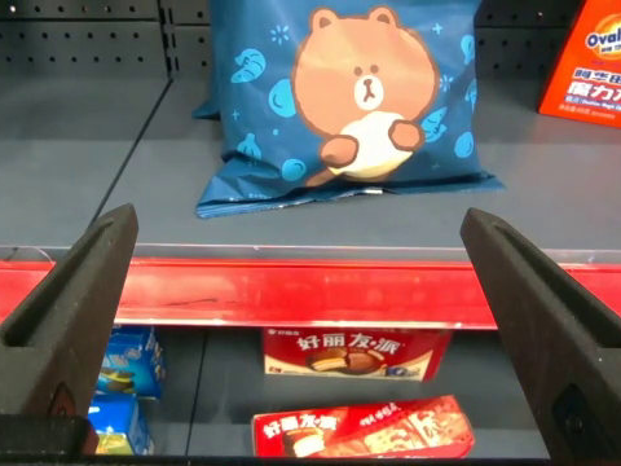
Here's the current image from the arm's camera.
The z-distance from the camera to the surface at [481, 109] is 423 millimeters.
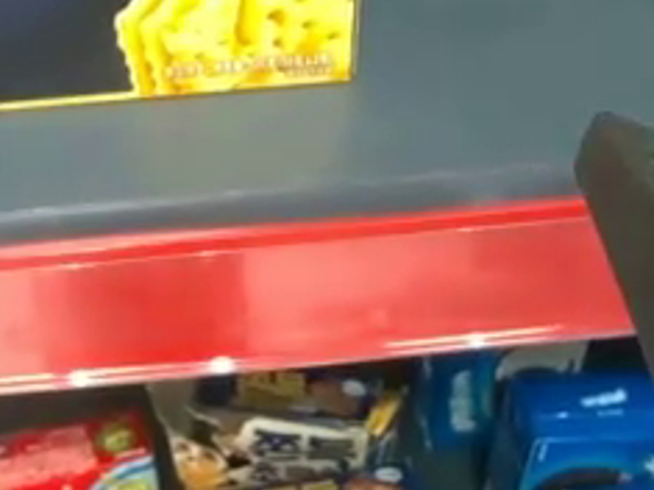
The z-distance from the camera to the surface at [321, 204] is 273 millimeters.
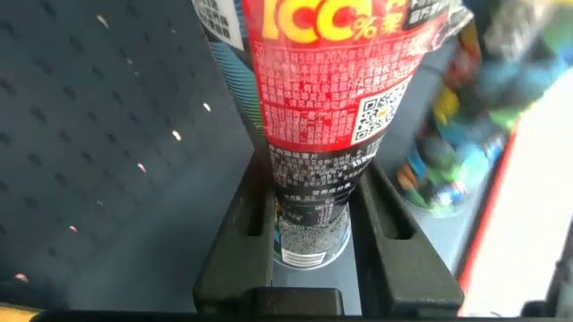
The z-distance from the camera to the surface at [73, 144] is 235 millimeters.
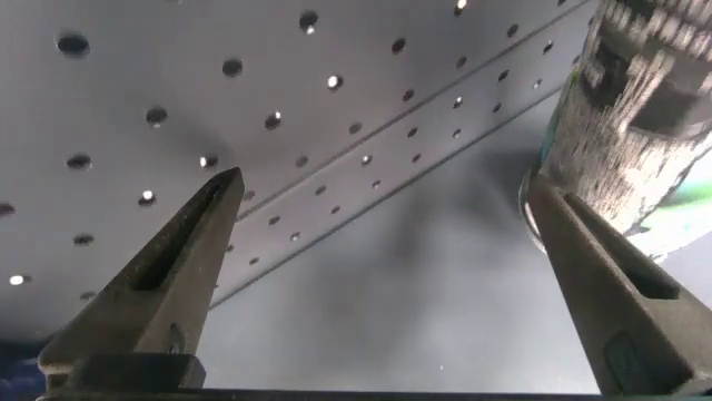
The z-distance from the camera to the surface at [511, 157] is 196 millimeters.
